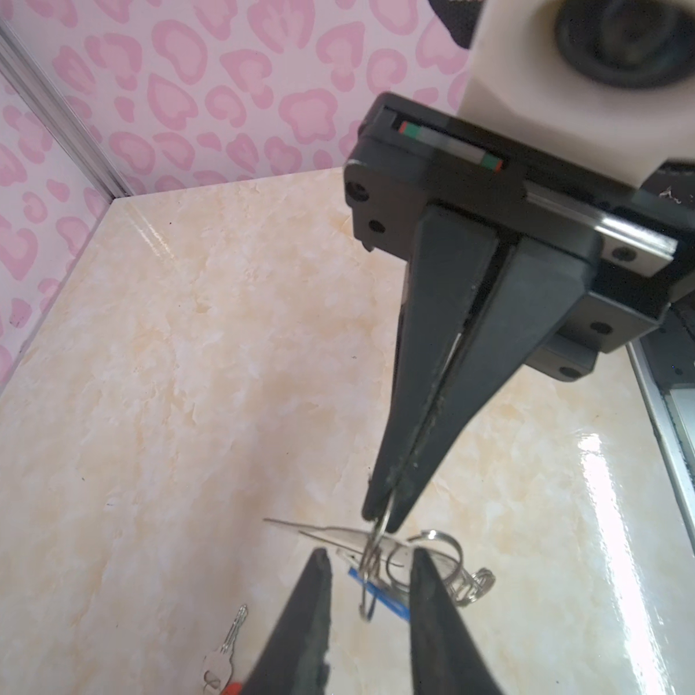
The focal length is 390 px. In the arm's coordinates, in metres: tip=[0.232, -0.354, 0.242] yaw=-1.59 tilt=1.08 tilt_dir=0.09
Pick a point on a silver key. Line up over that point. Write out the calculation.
Silver key: pixel (216, 662)
Spot straight below the gripper: (426, 611)
Offset right in the picture: about -0.159 m
Offset up in the picture: about -0.028 m
Picture right, in the arm's axes = (cos(yaw), sin(yaw)) = (cos(-1.59), sin(-1.59)) = (-0.019, -1.000)
Picture up, in the arm's axes = (-sin(yaw), cos(yaw)) = (1.000, -0.019)
Move = offset right * picture right + offset up * picture up = -0.159 * (-0.019, -1.000) + (-0.028) * (1.000, -0.019) = (-0.025, 0.160) m
New position = tip + move = (0.232, -0.354) + (-0.025, 0.160) = (0.207, -0.194) m
Length of the move = sqrt((-0.025)^2 + 0.160^2) = 0.162 m
Lined up already (within 0.02 m)? 0.162 >= 0.02, so no
